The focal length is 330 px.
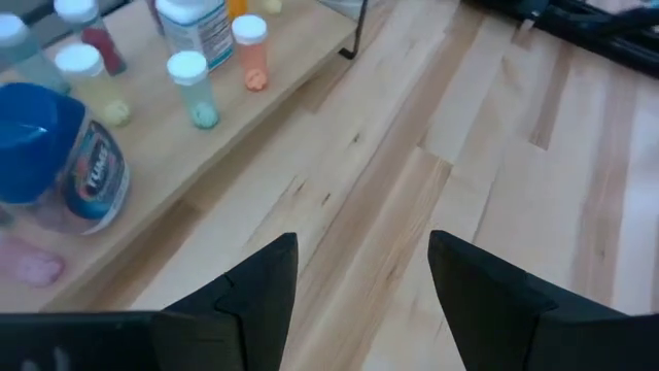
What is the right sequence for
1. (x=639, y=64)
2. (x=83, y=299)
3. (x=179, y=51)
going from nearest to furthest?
(x=83, y=299) → (x=179, y=51) → (x=639, y=64)

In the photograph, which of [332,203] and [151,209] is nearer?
[151,209]

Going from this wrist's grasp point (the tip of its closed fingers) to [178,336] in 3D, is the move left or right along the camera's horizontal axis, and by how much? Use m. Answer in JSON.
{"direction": "left", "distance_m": 0.029}

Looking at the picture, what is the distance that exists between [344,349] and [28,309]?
0.213 m

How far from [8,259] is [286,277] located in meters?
0.234

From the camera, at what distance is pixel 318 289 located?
0.279 metres

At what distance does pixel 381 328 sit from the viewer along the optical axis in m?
0.270

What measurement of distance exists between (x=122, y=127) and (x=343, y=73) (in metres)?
0.240

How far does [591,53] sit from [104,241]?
2.052 ft

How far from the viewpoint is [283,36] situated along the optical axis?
348 millimetres

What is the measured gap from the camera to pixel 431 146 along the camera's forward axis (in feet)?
1.185

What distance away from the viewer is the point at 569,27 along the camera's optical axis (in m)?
0.466

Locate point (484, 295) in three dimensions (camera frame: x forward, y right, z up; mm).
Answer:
(73, 34, -24)

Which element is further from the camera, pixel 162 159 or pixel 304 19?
pixel 304 19

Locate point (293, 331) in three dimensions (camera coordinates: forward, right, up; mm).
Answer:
(261, -30, -112)

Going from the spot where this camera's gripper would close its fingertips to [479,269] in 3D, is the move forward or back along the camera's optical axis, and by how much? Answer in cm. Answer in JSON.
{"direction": "back", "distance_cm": 3.4}

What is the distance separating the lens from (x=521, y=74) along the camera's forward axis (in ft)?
1.422

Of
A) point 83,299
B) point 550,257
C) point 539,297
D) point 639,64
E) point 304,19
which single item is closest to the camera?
point 539,297

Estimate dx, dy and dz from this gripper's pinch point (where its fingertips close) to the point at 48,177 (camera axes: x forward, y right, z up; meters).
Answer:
(0.064, -0.160, 0.025)

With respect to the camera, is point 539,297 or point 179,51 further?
point 179,51

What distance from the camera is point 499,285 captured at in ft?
0.223

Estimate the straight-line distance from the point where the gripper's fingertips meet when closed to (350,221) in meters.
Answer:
0.201

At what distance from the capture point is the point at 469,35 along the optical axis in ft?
1.501

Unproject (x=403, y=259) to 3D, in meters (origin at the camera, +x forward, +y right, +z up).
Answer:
(0.299, 0.063, -0.063)

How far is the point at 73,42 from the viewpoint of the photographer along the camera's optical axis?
0.309 m

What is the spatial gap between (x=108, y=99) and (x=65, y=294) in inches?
5.80

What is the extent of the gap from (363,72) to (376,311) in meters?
0.273
